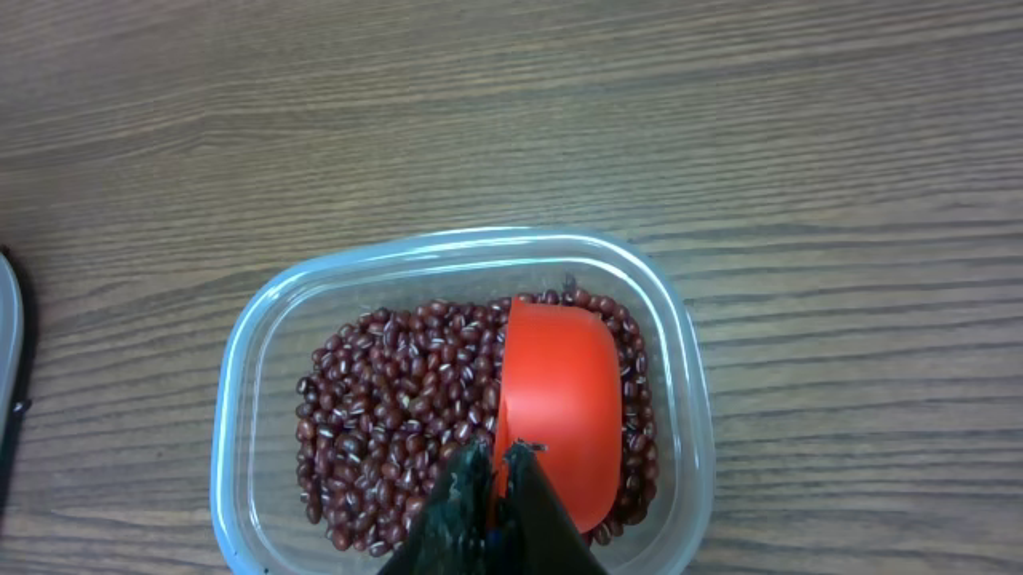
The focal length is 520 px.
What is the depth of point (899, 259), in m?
0.216
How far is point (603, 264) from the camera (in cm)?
17.1
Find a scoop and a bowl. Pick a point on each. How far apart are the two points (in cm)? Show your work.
Scoop: at (560, 412), depth ≈ 10.8 cm
Bowl: at (467, 264), depth ≈ 18.2 cm
Difference across the image ≈ 4.2 cm
Depth difference = 18.2 - 10.8 = 7.4 cm
Straight-line distance = √(difference across the image² + depth difference²) = √(4.2² + 7.4²) = 8.5 cm
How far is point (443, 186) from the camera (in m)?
0.268
